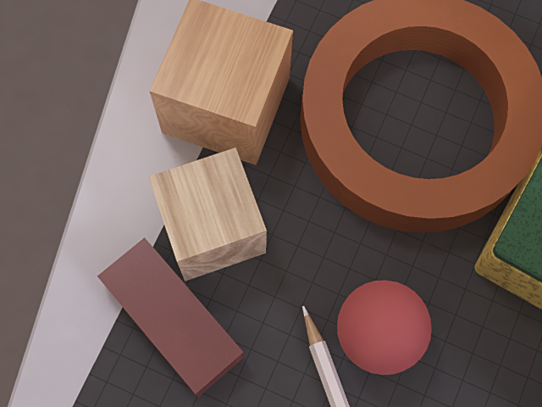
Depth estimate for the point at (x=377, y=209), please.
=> around 377 millimetres
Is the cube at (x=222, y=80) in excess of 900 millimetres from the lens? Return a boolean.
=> false
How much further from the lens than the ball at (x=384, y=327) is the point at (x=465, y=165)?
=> around 63 millimetres
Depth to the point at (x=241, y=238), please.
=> around 353 millimetres
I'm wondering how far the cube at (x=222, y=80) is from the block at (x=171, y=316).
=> around 104 millimetres
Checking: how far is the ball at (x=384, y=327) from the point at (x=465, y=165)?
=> around 104 millimetres
